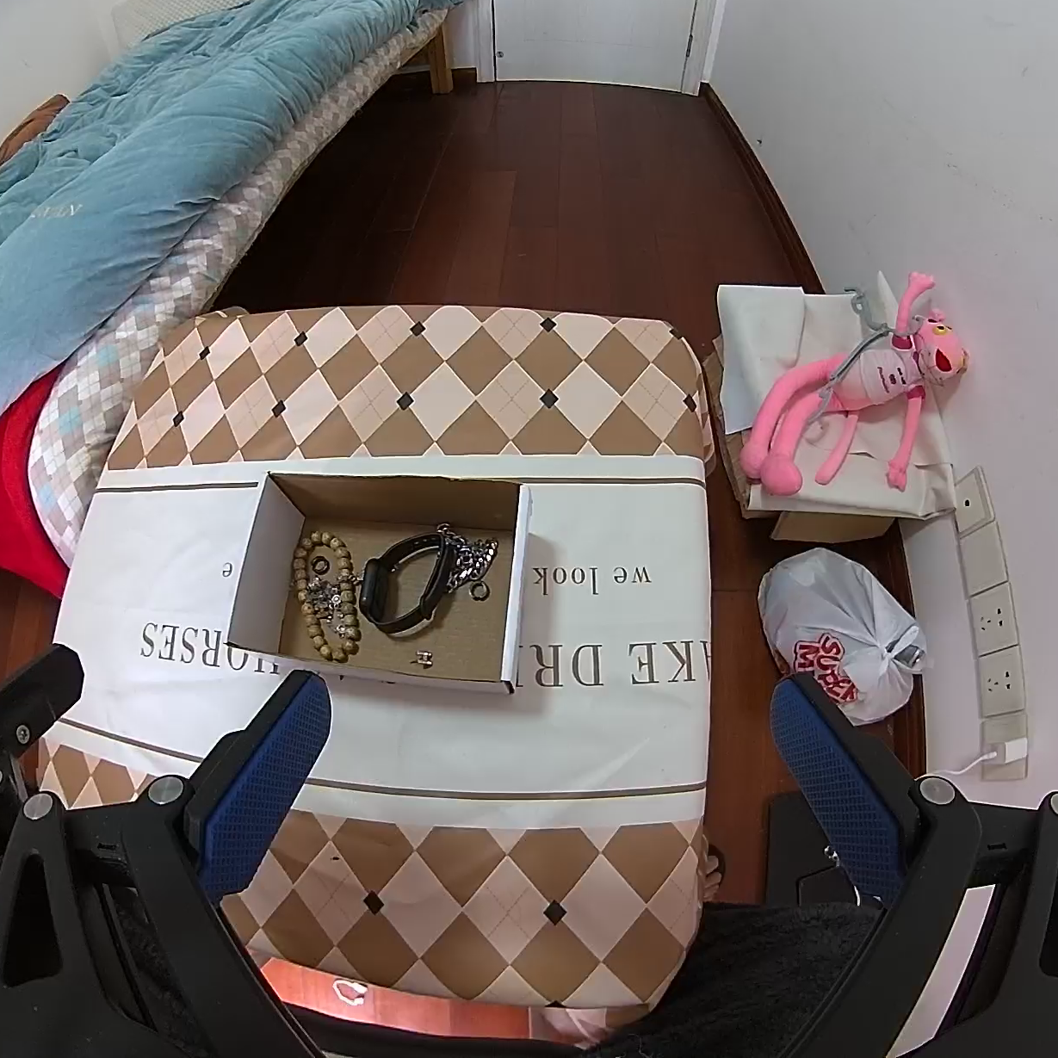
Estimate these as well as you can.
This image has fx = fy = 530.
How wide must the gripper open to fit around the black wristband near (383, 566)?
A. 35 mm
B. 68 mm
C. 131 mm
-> B. 68 mm
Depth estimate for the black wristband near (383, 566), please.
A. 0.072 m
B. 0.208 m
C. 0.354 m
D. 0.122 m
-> C. 0.354 m
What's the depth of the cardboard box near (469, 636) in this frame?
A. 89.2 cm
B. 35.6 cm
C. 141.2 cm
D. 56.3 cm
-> B. 35.6 cm
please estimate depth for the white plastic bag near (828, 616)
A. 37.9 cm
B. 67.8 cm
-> B. 67.8 cm
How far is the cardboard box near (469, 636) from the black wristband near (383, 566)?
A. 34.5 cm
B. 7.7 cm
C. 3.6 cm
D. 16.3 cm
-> B. 7.7 cm
